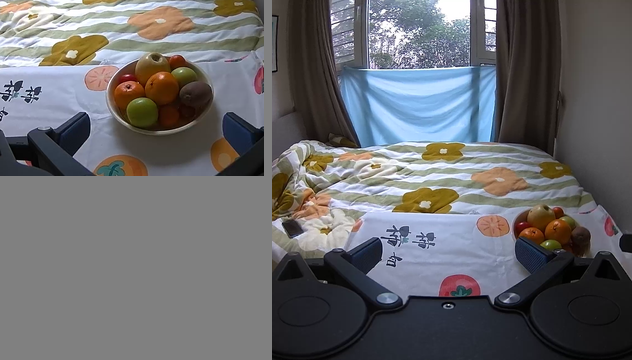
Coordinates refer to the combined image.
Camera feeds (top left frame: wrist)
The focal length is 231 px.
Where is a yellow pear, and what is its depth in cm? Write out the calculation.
Pixel: (152, 64)
Edge pixels: (135, 74), (167, 58)
Size in pixels = sqrt((167 - 135)^2 + (74 - 58)^2) = 36 px
Actual size ≈ 7.0 cm
Distance = focal length * actual size / size in pixels = 231 * 7.0 / 36 = 44.9 cm
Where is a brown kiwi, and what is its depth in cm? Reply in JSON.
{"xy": [195, 92], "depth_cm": 38.1}
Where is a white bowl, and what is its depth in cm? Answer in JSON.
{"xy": [112, 87], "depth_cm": 44.1}
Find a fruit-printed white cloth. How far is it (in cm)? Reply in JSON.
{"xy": [53, 96], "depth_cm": 46.7}
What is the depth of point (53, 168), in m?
0.065
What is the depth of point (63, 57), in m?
0.884
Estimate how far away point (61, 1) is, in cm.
127.4
